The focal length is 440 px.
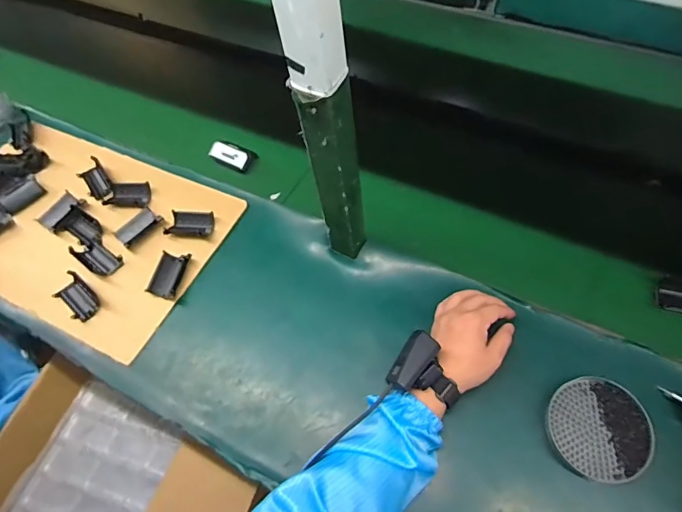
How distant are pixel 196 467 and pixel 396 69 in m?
0.819

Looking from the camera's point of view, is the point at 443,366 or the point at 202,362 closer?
the point at 443,366

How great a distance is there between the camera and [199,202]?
72.6 cm

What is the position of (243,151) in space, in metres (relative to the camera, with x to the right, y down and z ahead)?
(-0.167, -0.181, 0.772)

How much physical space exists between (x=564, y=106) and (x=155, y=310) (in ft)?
2.484

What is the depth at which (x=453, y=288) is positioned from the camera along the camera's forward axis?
1.932 ft

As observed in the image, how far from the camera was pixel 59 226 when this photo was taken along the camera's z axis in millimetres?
744

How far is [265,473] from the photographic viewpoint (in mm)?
529

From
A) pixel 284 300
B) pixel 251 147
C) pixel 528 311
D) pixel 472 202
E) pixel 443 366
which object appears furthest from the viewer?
pixel 472 202

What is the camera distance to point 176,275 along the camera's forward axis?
2.195 ft

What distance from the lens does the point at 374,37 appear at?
0.852 metres

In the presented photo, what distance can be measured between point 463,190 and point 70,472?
95.9 cm

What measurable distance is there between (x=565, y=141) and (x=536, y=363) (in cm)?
40.9

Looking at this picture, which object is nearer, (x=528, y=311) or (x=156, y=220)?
(x=528, y=311)

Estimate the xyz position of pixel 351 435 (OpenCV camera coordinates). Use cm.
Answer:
(1.2, 19.6, 47.9)

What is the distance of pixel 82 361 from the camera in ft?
2.037

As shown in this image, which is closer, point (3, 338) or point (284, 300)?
point (284, 300)

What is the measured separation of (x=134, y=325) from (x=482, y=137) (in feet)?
2.233

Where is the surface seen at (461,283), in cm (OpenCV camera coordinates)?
(16.7, 3.8, 59.2)

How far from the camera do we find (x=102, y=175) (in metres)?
0.784

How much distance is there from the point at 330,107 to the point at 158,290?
0.398 m

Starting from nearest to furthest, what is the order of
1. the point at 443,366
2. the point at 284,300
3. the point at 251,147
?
the point at 443,366
the point at 284,300
the point at 251,147

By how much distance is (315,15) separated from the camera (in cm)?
34.8
